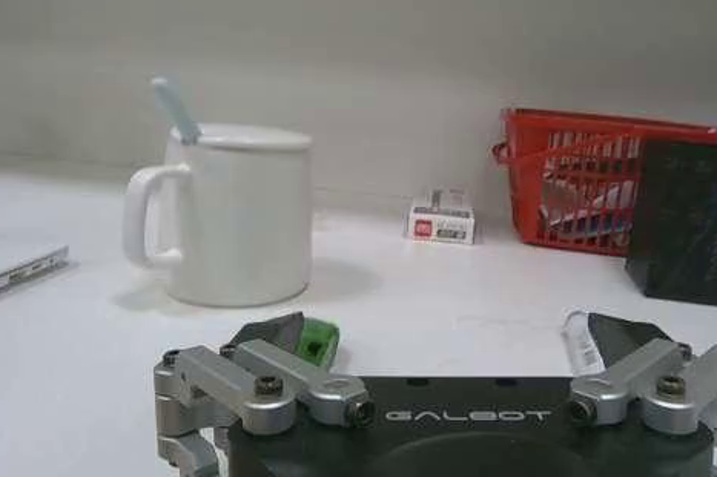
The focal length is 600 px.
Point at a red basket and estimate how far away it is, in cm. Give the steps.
Pixel: (573, 163)
Edges: (598, 252), (614, 117)
Size in the image = √((614 - 598)² + (252 - 117)²) = 136 px
True size ≈ 11.9 cm
Depth = focal length · true size / size in the image = 600 · 11.9 / 136 = 52.5 cm
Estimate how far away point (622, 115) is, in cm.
65.8
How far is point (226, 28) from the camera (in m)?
0.696
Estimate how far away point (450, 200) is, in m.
0.595
